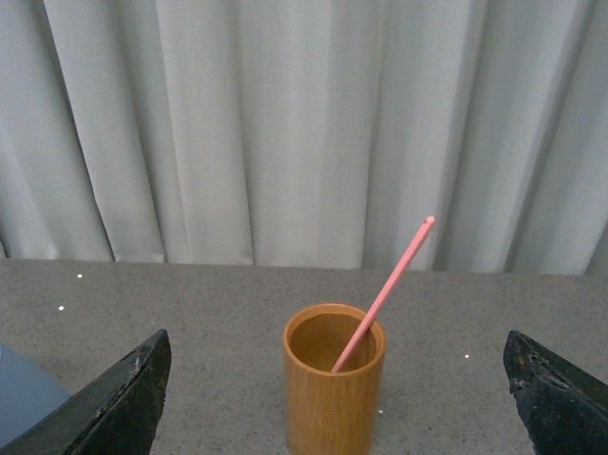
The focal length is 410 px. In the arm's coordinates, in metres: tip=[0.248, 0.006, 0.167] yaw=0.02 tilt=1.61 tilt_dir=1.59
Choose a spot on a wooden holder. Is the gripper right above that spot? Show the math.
Wooden holder: at (330, 407)
Where the gripper would land: below the image
Error right in the image: about 0.012 m
Error up in the image: about 0.133 m
Image right, in the arm's axes = (cos(yaw), sin(yaw)) = (cos(0.02), sin(0.02)) = (1.000, 0.020)
Image up, in the arm's axes = (-sin(yaw), cos(yaw)) = (-0.020, 1.000)
Move = error right * image right + error up * image up = 0.012 * (1.000, 0.020) + 0.133 * (-0.020, 1.000) = (0.009, 0.133) m
Goal = tip + move = (0.248, 0.006) + (0.009, 0.133) = (0.257, 0.139) m
Distance to move = sqrt(0.009^2 + 0.133^2) = 0.133 m
Lined up (within 0.02 m)? 0.133 >= 0.02, so no
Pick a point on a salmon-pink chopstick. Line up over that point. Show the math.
Salmon-pink chopstick: at (430, 221)
Where the gripper would land: below the image
Error right in the image: about 0.088 m
Error up in the image: about 0.194 m
Image right, in the arm's axes = (cos(yaw), sin(yaw)) = (cos(0.02), sin(0.02)) = (1.000, 0.020)
Image up, in the arm's axes = (-sin(yaw), cos(yaw)) = (-0.020, 1.000)
Move = error right * image right + error up * image up = 0.088 * (1.000, 0.020) + 0.194 * (-0.020, 1.000) = (0.084, 0.196) m
Goal = tip + move = (0.248, 0.006) + (0.084, 0.196) = (0.332, 0.202) m
Distance to move = sqrt(0.084^2 + 0.196^2) = 0.213 m
Lined up already (within 0.02 m)? 0.213 >= 0.02, so no
